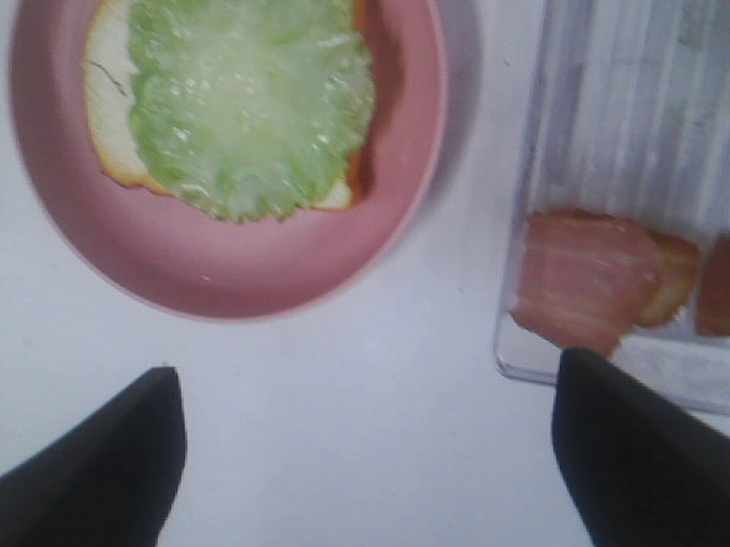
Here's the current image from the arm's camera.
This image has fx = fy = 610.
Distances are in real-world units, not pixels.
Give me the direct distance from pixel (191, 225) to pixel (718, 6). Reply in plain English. About 9.3 inches.
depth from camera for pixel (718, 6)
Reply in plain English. It's roughly 8.7 inches from the lens.
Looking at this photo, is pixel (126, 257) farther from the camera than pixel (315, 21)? Yes
